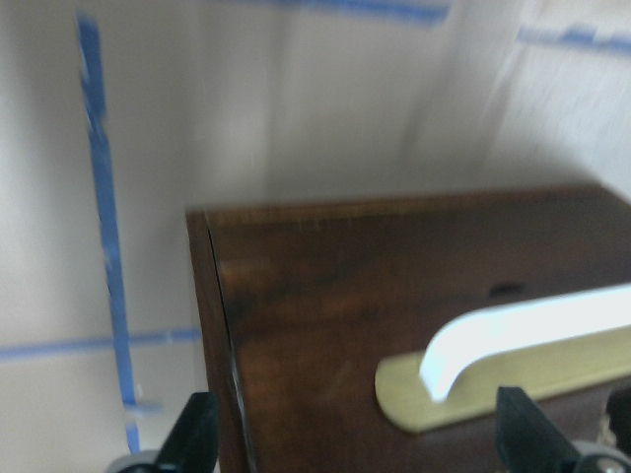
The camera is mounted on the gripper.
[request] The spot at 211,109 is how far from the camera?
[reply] 9.7 inches.
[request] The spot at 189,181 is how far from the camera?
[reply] 10.5 inches.
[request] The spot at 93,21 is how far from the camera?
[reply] 8.2 inches.
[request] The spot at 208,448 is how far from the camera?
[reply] 5.3 inches.
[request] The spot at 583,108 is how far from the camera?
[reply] 12.7 inches.
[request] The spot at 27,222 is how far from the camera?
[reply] 9.9 inches.
